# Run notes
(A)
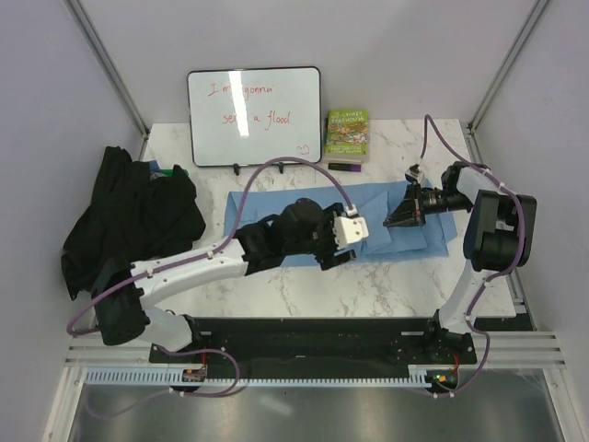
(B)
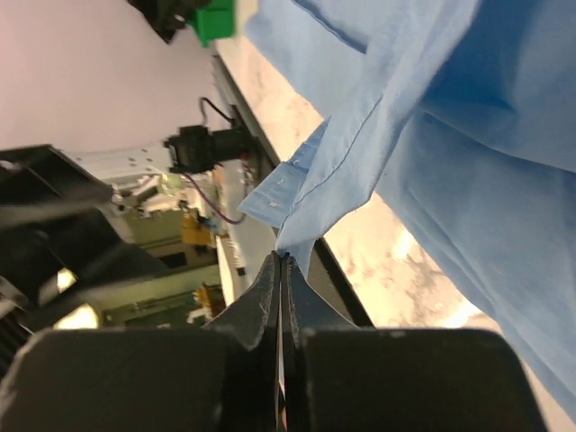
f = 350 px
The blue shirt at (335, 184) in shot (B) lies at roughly 154 mm from the camera.
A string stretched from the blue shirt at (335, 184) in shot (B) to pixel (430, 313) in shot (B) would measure 167 mm.
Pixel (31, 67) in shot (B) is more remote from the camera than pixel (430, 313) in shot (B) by 480 mm.
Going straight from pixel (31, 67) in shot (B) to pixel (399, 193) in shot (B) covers 857 mm.
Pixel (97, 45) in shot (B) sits 765 mm from the camera.
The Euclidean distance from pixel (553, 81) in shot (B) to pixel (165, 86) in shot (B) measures 893 mm.
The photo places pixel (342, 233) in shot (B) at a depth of 382 mm.
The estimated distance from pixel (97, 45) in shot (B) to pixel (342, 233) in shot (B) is 727 mm.
